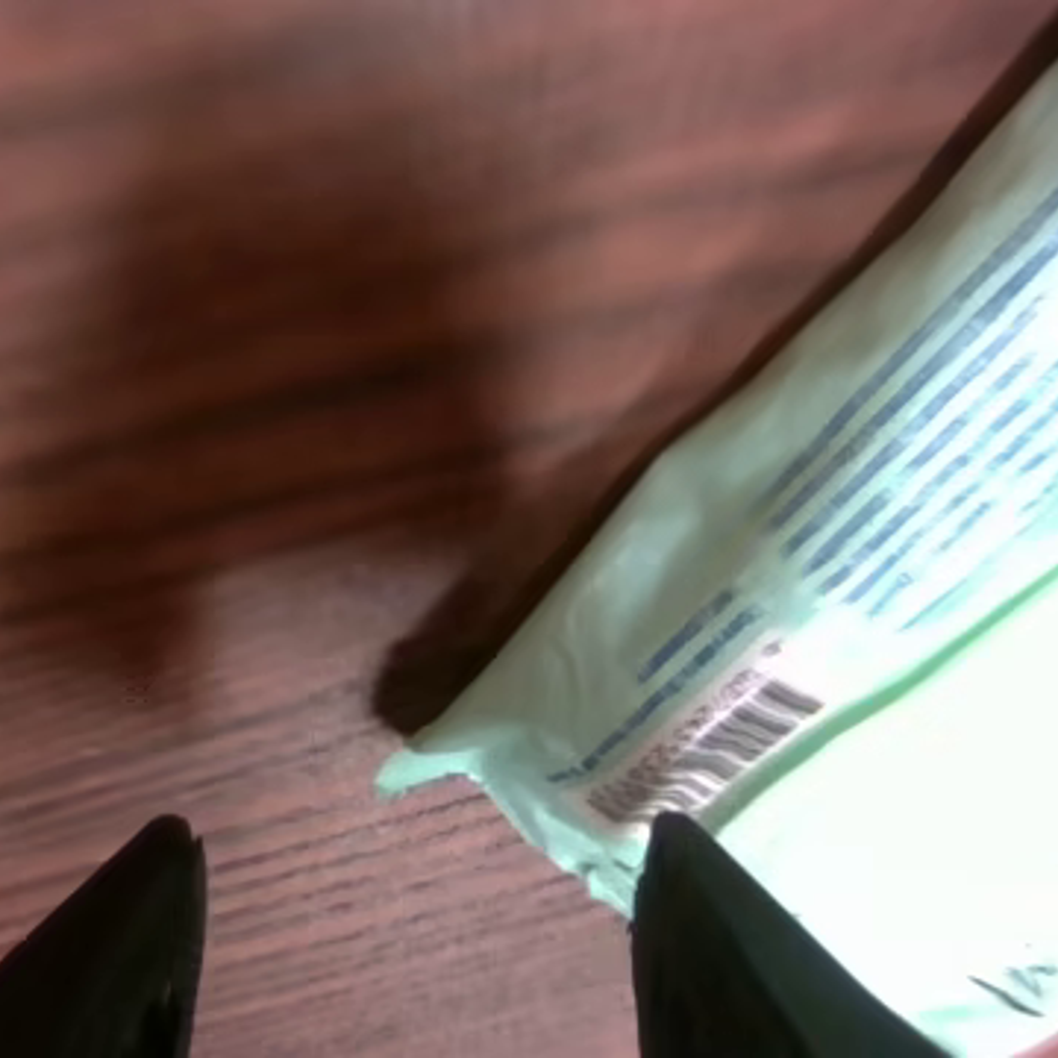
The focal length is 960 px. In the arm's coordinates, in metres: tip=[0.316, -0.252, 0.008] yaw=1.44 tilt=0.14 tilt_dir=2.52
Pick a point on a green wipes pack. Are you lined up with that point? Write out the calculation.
Green wipes pack: at (936, 633)
Where the gripper would land: (391, 771)
Offset right in the picture: about 0.051 m
Offset up in the picture: about 0.025 m
Picture right, in the arm's axes = (cos(yaw), sin(yaw)) = (cos(1.44), sin(1.44)) = (0.130, 0.991)
Picture up, in the arm's axes = (-sin(yaw), cos(yaw)) = (-0.991, 0.130)
Move = offset right * picture right + offset up * picture up = 0.051 * (0.130, 0.991) + 0.025 * (-0.991, 0.130) = (-0.018, 0.054) m
Goal = tip + move = (0.316, -0.252) + (-0.018, 0.054) = (0.298, -0.198) m
Length of the move = sqrt((-0.018)^2 + 0.054^2) = 0.057 m
Lined up (within 0.02 m)? 0.057 >= 0.02, so no
